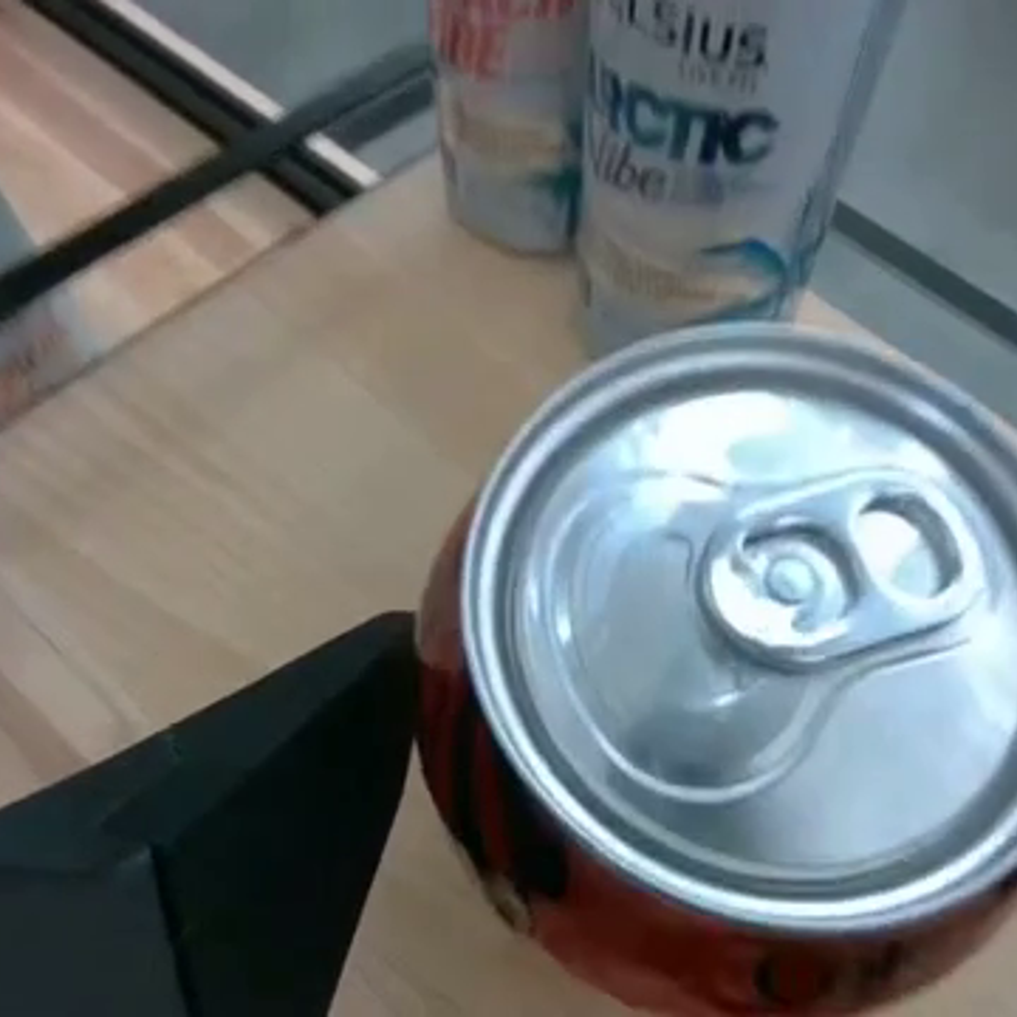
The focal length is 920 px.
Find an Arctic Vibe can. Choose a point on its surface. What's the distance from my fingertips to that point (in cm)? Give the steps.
Where the fingertips would meet: at (739, 655), depth ≈ 10.9 cm
Arctic Vibe can: at (727, 80), depth ≈ 15.4 cm
Ahead = object depth - fingertip depth = 15.4 - 10.9 = 4.5 cm
Right of the fingertips ≈ 0.2 cm
Down from the fingertips ≈ -8.9 cm
Straight-line distance = sqrt(ahead^2 + right^2 + down^2) = sqrt(4.5^2 + 0.2^2 + (-8.9)^2) = 10.0 cm
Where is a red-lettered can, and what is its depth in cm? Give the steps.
Location: (764, 639)
Edges: (561, 960), (959, 394)
Size in the image = sqrt((959 - 561)^2 + (960 - 394)^2) = 692 px
Physical size ≈ 6.3 cm
Distance from the camera = focal length * physical size / size in the image = 920 * 6.3 / 692 = 8.4 cm
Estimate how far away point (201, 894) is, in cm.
6.3
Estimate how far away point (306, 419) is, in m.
0.223
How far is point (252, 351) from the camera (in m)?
0.231
